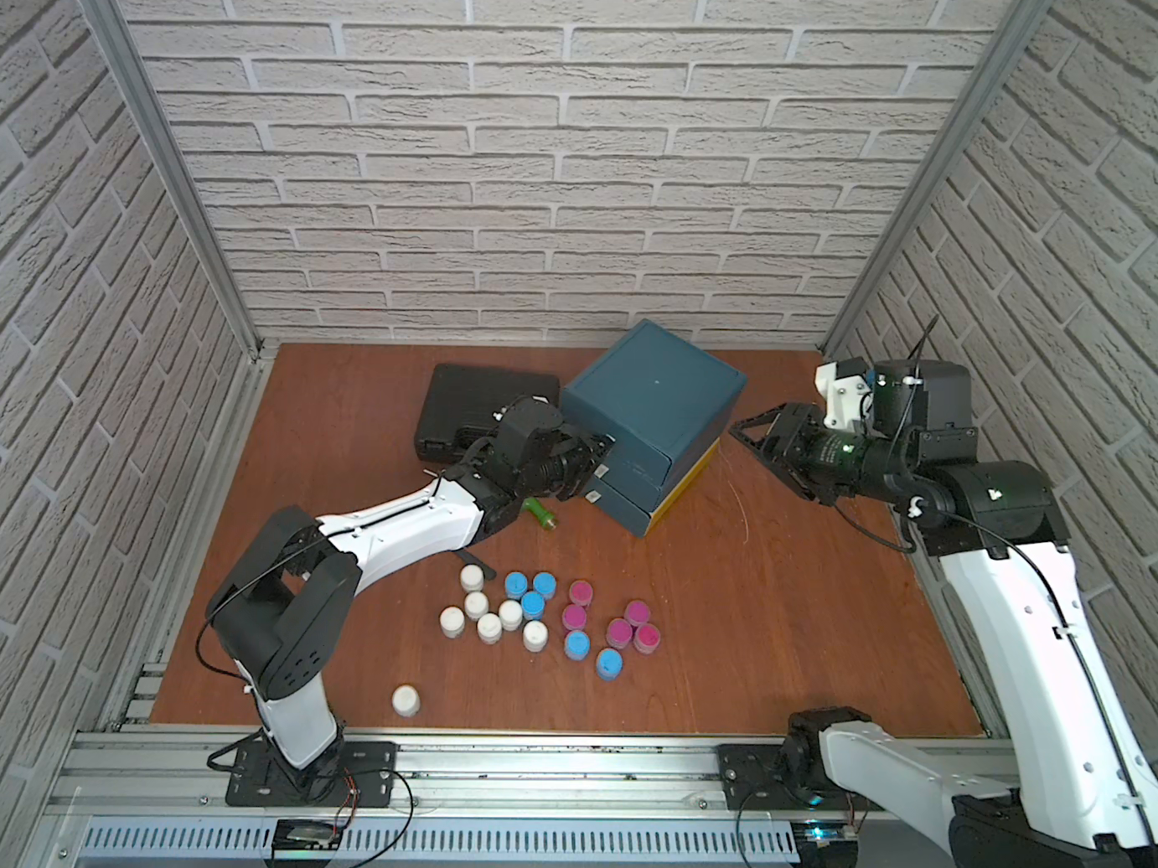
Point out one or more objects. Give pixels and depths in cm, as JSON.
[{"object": "black plastic tool case", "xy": [447, 395], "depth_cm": 108.8}]
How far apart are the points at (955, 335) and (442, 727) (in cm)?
94.2
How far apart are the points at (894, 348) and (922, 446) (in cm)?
69.7
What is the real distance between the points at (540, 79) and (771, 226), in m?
0.480
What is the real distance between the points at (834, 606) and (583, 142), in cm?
79.9
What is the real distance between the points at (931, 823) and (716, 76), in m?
0.895
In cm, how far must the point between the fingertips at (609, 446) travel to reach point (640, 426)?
5.2
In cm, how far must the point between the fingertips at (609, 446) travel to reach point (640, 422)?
5.4
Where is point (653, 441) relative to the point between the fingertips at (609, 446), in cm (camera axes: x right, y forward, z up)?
5.2, -4.2, 1.0
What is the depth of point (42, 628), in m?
0.717
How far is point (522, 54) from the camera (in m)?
0.842
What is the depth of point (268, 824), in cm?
72.7
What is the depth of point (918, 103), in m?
0.894
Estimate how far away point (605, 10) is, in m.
0.797
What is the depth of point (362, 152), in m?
0.954
